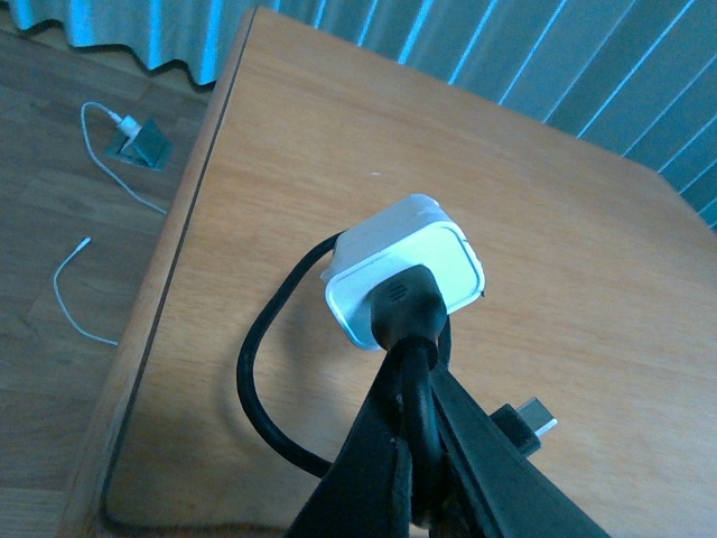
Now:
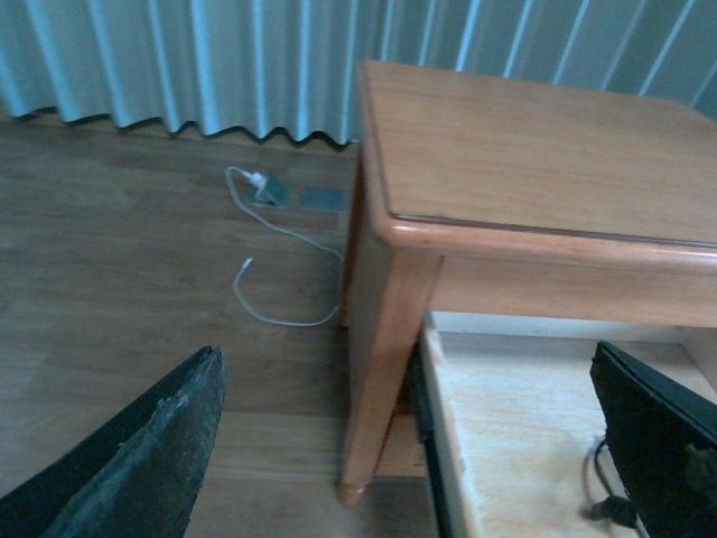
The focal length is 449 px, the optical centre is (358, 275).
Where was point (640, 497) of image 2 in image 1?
on the gripper
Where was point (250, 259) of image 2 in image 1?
[89, 238]
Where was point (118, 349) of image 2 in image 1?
out of view
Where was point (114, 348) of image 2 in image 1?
out of view
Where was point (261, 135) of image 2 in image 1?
[151, 65]
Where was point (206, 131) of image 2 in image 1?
[74, 41]
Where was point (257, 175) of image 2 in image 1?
[129, 119]
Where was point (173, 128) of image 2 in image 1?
[22, 23]
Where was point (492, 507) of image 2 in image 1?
out of view
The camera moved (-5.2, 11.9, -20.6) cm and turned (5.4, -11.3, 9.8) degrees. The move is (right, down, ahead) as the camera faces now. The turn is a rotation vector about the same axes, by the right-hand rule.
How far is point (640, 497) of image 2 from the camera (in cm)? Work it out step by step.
In image 1: it moves with the camera, so can't triangulate
Estimated depth ~ 8.4 cm
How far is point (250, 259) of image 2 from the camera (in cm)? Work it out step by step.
In image 1: (89, 238)
Lens distortion: small
Without the rotation = (89, 238) rotated by (-5.4, 11.3, -9.8) degrees = (199, 317)
Disparity in y = 317 - 259 = 58 px
Pixels from centre = 317 - 275 = 42 px
Depth = (focal length * move down - pixels from centre * move ahead) / disparity = (449 * 11.9 - 42 * (-20.6)) / 58 = (5343.1 - (-865.2)) / 58 = 6208.3 / 58 = 107.0 cm
